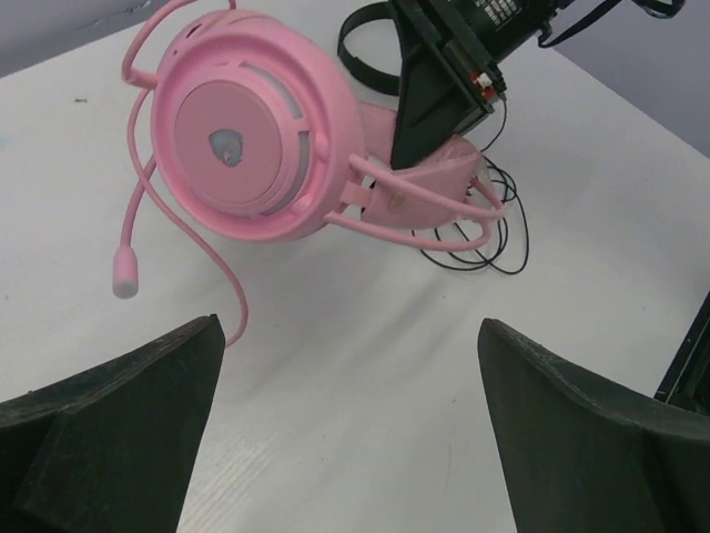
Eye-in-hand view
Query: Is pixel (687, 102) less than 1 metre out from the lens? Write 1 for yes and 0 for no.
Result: 1
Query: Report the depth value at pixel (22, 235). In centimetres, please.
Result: roughly 42.4 centimetres
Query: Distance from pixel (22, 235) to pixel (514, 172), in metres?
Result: roughly 0.507 metres
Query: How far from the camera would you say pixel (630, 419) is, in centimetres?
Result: roughly 7.1 centimetres
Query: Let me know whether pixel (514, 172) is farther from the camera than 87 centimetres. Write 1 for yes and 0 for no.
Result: 0
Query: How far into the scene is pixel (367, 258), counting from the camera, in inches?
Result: roughly 18.7 inches
